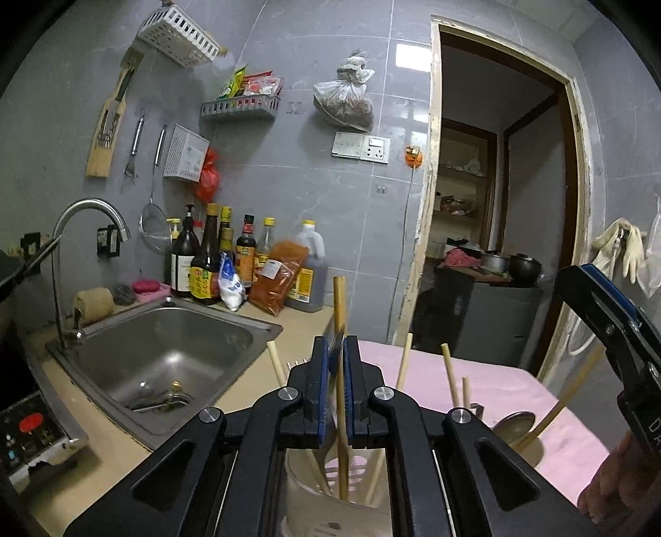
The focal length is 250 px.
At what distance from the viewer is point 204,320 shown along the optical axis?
22.13 inches

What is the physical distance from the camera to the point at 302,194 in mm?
743

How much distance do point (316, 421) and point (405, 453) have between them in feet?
0.099

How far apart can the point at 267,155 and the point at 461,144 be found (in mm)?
1851

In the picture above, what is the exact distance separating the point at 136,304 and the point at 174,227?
0.865ft

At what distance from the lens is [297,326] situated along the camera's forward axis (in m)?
0.592

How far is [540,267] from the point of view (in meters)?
1.025

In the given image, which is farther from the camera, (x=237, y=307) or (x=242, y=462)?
(x=237, y=307)

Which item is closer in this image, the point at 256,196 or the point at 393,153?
the point at 393,153

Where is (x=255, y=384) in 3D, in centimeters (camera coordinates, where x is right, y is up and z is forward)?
(-11.5, -16.0, 34.8)

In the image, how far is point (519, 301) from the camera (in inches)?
41.03

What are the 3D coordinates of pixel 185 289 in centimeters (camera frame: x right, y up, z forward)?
(-40.4, -2.9, 61.7)

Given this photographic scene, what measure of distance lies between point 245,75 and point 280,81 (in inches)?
6.04

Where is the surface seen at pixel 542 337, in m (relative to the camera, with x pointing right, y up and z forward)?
(0.923, -0.256, 0.804)

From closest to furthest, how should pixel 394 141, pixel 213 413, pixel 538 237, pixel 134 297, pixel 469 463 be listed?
pixel 469 463
pixel 213 413
pixel 134 297
pixel 394 141
pixel 538 237

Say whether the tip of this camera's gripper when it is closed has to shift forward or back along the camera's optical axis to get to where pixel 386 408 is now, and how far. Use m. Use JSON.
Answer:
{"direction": "back", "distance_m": 0.058}

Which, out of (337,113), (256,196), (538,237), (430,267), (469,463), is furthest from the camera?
(430,267)

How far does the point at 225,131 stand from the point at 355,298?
2.436 feet

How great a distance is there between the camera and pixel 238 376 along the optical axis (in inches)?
14.07

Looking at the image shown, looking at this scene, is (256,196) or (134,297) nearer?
(134,297)

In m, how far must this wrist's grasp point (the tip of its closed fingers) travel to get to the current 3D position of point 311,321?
0.523

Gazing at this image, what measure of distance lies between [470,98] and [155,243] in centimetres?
235.9

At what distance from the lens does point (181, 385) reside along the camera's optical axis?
0.491 metres

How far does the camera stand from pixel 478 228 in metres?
1.839

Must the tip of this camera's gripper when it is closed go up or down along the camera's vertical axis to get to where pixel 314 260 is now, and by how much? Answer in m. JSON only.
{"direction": "up", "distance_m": 0.083}

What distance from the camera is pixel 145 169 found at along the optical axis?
19.64 inches

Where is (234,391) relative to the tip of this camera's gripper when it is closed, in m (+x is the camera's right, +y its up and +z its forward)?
(-0.139, -0.127, 0.189)
